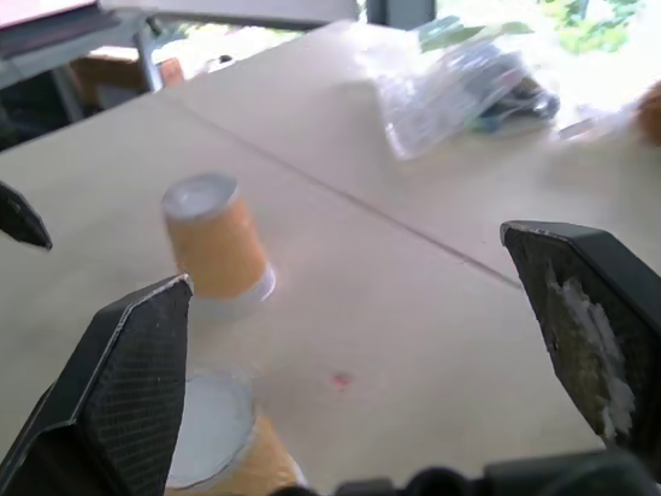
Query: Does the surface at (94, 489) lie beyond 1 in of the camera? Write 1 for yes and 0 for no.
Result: 1
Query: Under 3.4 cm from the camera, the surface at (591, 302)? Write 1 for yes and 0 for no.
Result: 0
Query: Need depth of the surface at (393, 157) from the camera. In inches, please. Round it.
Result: 19 in
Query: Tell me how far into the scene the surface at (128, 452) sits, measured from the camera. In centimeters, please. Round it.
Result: 7 cm
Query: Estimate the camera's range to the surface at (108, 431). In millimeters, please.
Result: 63 mm
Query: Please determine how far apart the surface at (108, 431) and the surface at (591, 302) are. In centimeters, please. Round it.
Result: 7 cm
